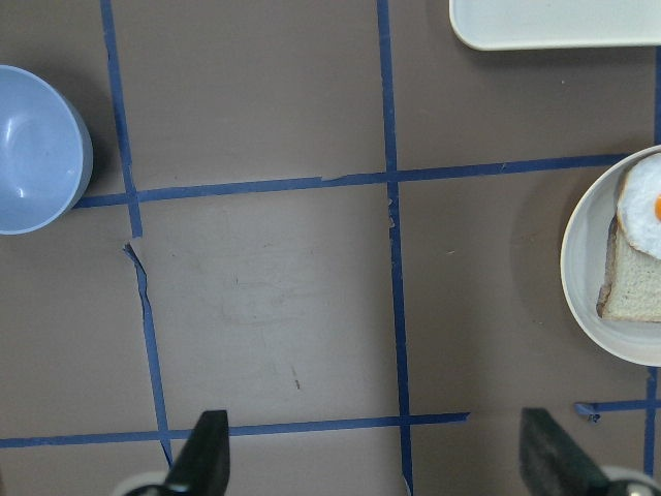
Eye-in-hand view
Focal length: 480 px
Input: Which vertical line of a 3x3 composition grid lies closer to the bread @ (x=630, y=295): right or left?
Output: Right.
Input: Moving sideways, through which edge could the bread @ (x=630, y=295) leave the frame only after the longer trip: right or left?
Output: Left.
